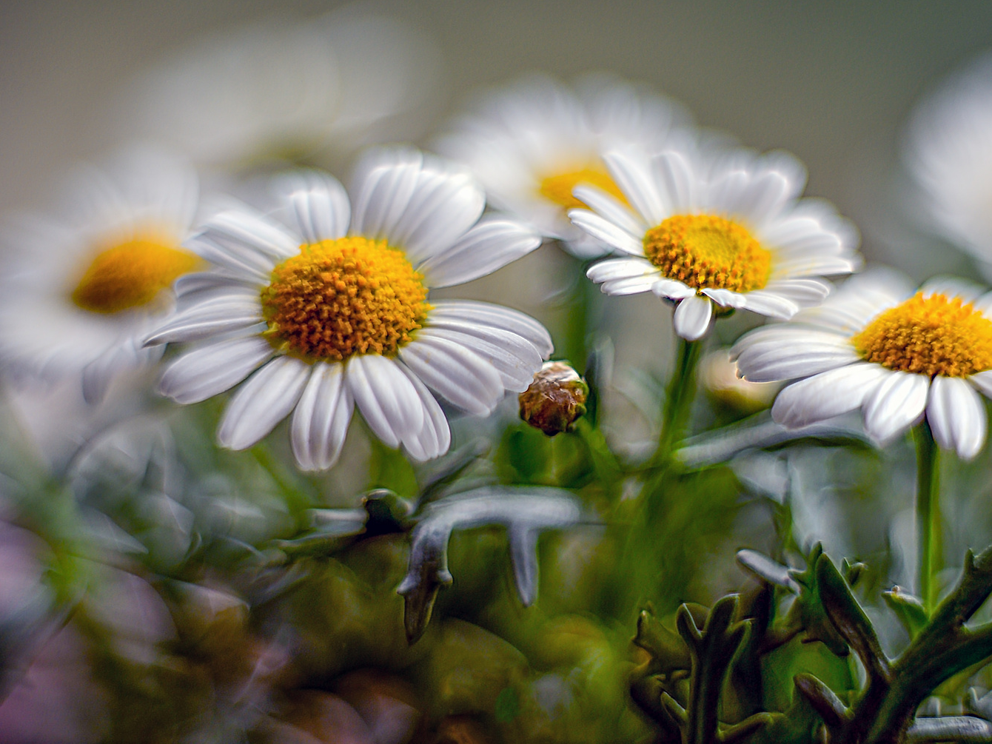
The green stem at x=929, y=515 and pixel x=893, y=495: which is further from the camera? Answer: pixel x=893, y=495
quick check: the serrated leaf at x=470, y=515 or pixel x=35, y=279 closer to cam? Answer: the serrated leaf at x=470, y=515
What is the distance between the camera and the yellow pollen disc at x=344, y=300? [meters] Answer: 0.092 metres
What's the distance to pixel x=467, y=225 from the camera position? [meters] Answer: 0.096 metres
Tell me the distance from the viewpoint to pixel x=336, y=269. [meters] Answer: 0.094 metres
